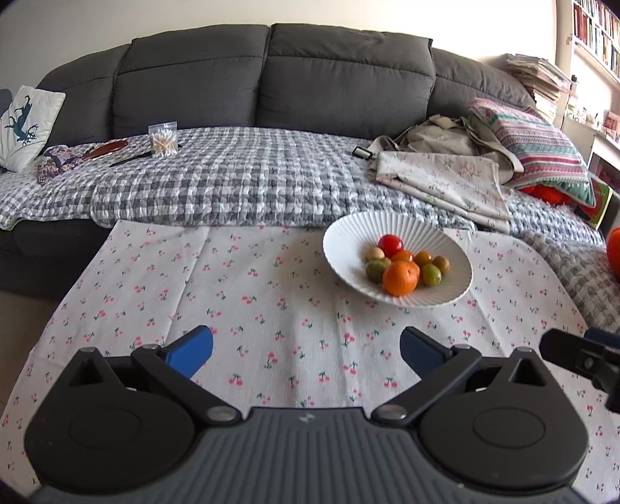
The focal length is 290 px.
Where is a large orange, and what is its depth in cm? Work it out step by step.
Pixel: (401, 277)
Opposite edges: (400, 295), (402, 261)
Size in the image = √((402 − 400)² + (295 − 261)²) = 34 px
True size ≈ 4.1 cm
Depth = focal length × true size ÷ size in the image = 290 × 4.1 ÷ 34 = 35.0 cm
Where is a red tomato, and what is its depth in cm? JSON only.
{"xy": [390, 244], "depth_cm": 41.1}
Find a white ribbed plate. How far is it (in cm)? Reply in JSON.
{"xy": [352, 233], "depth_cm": 44.0}
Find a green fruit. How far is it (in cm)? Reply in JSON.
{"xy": [431, 273], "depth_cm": 35.5}
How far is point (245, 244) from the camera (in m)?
0.449
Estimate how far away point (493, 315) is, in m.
0.346
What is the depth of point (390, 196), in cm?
51.5
